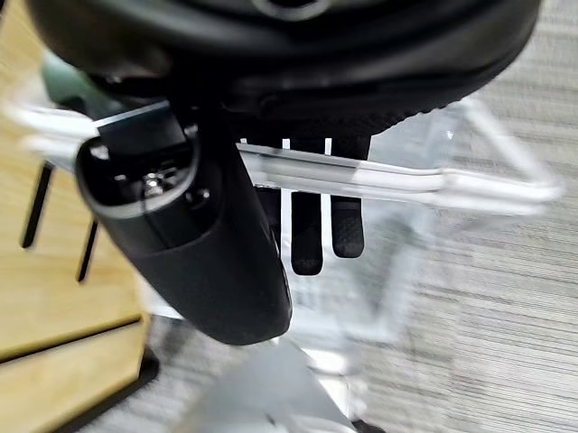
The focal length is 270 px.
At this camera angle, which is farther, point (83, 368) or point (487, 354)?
point (487, 354)

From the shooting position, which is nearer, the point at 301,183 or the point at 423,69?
the point at 423,69

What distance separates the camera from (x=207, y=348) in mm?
653

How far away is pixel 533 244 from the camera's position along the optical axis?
1.925ft

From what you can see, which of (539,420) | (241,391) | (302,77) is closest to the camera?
(302,77)

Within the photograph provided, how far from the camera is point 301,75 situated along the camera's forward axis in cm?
4.9

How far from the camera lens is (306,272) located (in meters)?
0.129

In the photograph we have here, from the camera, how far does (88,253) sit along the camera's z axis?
1.346 feet

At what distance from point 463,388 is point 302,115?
2.373ft

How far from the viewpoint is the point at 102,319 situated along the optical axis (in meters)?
0.459

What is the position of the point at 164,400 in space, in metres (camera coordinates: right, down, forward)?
(-0.290, 0.417, 0.649)

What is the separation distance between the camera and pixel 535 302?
57.0 centimetres

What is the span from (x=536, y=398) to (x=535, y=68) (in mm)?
738

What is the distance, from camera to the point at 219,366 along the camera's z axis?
64.3cm

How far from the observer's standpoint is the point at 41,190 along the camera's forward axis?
327 mm

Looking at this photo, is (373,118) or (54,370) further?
(54,370)

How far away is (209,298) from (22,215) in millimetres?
373

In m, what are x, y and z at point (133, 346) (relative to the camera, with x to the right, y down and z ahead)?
(-0.309, 0.245, 0.551)

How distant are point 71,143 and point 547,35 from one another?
3.257 feet

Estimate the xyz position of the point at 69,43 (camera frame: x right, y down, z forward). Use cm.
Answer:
(-3.5, -2.9, 4.4)

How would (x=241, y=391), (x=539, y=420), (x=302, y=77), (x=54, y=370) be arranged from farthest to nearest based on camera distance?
(x=539, y=420), (x=54, y=370), (x=241, y=391), (x=302, y=77)

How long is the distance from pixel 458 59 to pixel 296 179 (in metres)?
0.060

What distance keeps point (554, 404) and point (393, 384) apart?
1.045ft
